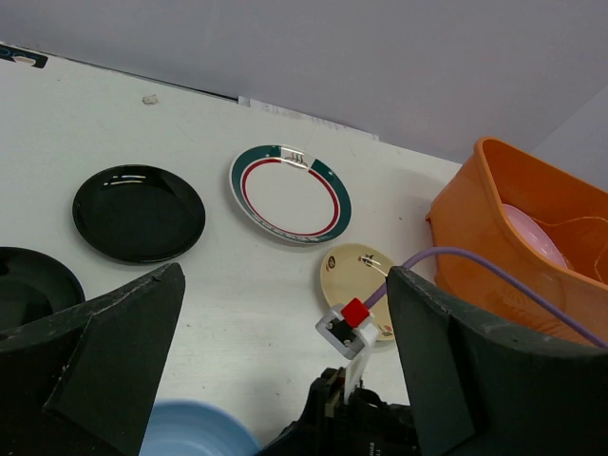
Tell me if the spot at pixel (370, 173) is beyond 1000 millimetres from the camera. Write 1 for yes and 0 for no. 0
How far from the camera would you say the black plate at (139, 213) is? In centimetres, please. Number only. 46.0
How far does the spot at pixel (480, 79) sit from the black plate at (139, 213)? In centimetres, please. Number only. 70.9
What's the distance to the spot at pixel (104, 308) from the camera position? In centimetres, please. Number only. 9.6
